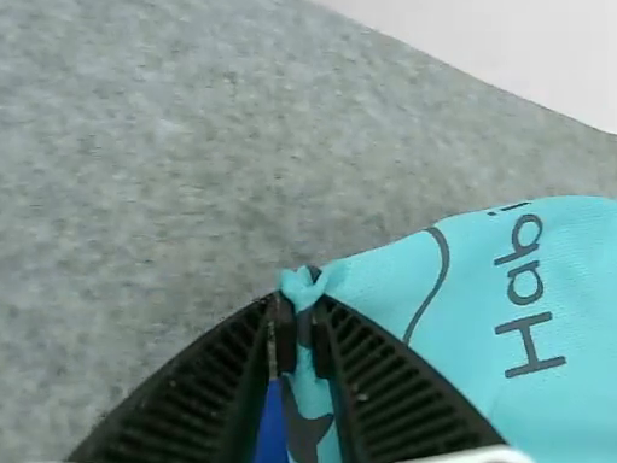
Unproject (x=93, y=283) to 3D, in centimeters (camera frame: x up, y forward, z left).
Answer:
(-2.0, 21.0, 8.1)

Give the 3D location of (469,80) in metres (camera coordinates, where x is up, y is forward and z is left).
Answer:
(0.110, 0.393, -0.116)

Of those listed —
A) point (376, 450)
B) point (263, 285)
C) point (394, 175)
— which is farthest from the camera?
point (394, 175)

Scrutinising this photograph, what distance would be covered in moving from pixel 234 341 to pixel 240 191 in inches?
5.99

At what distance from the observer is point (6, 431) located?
0.179 metres

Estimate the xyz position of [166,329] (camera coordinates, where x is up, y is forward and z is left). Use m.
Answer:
(-0.038, 0.217, 0.056)

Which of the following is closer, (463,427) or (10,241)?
(463,427)

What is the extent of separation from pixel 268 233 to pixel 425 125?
14.8 cm

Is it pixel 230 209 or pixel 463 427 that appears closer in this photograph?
pixel 463 427

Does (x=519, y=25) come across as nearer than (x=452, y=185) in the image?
No

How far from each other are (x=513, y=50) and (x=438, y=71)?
20.8 cm

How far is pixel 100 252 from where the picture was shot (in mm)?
215

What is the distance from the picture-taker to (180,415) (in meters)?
0.091

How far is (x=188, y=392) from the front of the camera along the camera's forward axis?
9.7 centimetres

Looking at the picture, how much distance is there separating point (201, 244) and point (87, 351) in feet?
0.206

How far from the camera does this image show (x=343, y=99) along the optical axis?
0.323 meters

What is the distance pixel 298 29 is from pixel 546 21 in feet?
1.009

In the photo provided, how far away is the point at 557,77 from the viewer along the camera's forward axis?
1.678ft

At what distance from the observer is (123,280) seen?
0.708 ft

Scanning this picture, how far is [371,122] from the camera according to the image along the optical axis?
0.327m

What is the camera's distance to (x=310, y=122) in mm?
303

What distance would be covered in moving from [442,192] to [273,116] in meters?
0.116

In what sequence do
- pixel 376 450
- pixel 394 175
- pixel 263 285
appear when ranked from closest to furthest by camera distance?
pixel 376 450, pixel 263 285, pixel 394 175
